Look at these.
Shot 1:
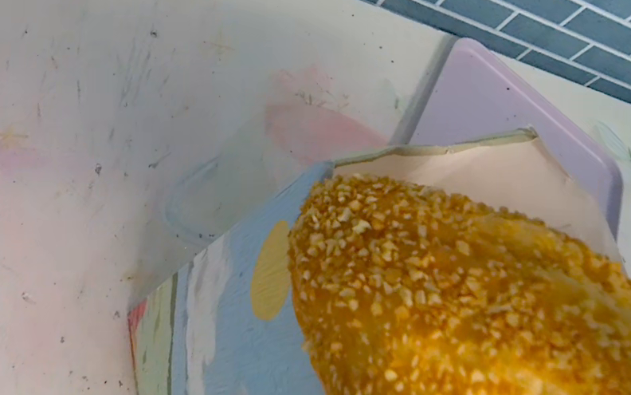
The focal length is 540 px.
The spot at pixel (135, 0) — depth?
The image puts the spot at pixel (135, 0) at a depth of 19.0 inches.
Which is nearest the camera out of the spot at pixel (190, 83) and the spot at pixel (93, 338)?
Of the spot at pixel (190, 83) and the spot at pixel (93, 338), the camera is closer to the spot at pixel (93, 338).
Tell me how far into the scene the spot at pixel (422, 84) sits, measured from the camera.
Seen from the camera, the spot at pixel (422, 84) lies at a depth of 23.3 inches.
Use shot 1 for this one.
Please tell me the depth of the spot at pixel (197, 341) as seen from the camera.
The camera is separated from the spot at pixel (197, 341) by 9.0 inches.
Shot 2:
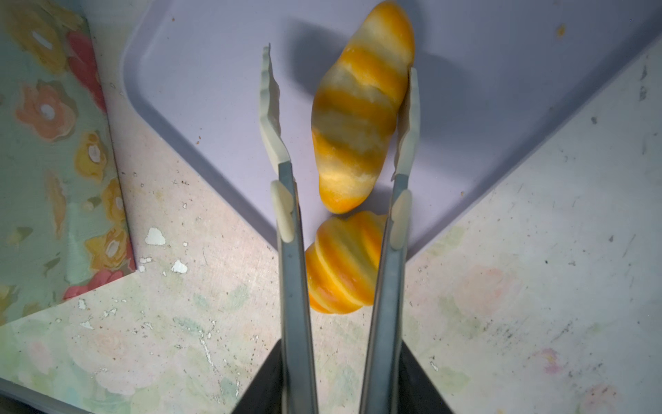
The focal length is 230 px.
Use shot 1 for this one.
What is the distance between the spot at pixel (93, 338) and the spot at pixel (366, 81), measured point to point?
The distance from the spot at pixel (93, 338) to the spot at pixel (366, 81) is 13.5 inches.
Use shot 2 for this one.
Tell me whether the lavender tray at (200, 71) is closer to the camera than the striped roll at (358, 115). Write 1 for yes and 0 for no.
0
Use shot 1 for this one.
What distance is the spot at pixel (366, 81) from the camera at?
The camera sees the spot at pixel (366, 81) at a depth of 21.9 inches.
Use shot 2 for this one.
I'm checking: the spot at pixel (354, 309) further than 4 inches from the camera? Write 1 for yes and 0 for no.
1
